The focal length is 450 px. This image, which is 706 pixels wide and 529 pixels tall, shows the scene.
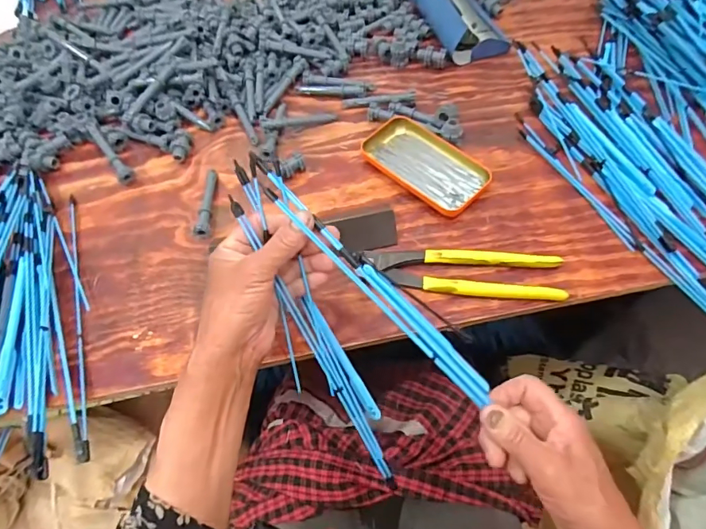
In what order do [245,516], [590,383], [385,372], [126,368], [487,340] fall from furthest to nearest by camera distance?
[487,340] > [590,383] > [385,372] > [245,516] > [126,368]

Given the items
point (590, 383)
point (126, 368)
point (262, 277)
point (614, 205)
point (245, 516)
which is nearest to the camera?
point (262, 277)

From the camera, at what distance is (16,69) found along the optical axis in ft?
2.072

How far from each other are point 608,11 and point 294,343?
2.134ft

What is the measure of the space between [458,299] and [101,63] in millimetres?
593

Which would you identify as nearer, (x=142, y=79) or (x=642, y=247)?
(x=642, y=247)

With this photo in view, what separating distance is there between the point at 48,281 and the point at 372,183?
0.364m

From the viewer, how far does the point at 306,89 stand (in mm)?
605

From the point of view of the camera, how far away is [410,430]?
1.931ft

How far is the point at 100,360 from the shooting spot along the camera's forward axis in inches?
17.47

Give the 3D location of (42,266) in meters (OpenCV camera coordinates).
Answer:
(-0.327, 0.002, 0.479)

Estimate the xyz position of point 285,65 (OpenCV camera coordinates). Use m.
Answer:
(-0.093, -0.274, 0.625)

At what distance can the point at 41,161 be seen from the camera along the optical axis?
1.841ft

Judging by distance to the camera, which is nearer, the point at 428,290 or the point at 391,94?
the point at 428,290

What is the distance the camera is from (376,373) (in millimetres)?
701

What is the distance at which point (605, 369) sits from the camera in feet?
2.651

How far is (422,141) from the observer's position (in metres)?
0.554

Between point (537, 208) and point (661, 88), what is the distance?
278 mm

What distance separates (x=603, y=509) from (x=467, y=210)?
0.984 ft

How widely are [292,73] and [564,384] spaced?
70.0 centimetres

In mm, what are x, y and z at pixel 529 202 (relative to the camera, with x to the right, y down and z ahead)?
(195, -69, 504)

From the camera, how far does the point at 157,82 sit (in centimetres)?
58.6

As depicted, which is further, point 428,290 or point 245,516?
point 245,516
